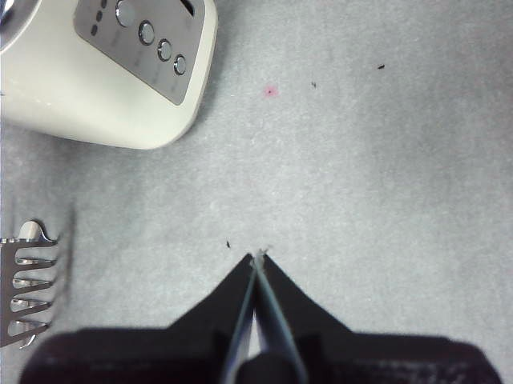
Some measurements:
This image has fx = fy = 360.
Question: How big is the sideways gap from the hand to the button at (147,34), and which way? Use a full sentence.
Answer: To line the gripper up with the button at (147,34), it needs to move 6.8 centimeters left.

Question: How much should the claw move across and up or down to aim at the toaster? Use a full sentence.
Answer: The lateral and vertical move bringing the gripper in line with the toaster is 8.3 centimeters left and 6.1 centimeters up.

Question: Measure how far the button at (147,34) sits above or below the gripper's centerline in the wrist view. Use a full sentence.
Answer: Measured in the wrist cam image, the button at (147,34)'s vertical distance from the end effector's aim line is 8.1 centimeters up.

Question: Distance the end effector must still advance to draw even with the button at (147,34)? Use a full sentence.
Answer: Moving straight along its axis, the tool tip reaches the level of the button at (147,34) after 11.9 centimeters.

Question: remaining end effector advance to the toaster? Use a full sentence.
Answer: Ignoring sideways offset, the toaster is ahead of the fingertips along the gripper's axis by 9.3 centimeters.

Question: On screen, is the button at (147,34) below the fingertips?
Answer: No.

